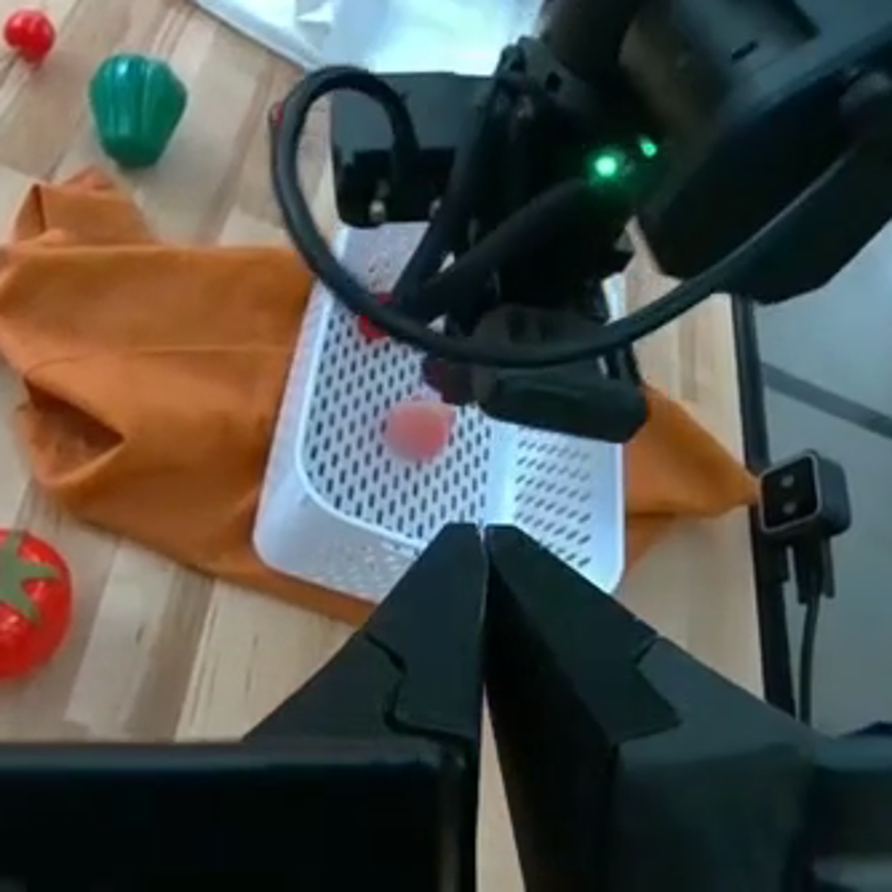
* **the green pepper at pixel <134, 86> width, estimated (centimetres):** 5
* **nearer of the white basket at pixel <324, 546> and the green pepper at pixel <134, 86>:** white basket
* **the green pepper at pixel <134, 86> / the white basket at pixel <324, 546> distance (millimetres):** 265
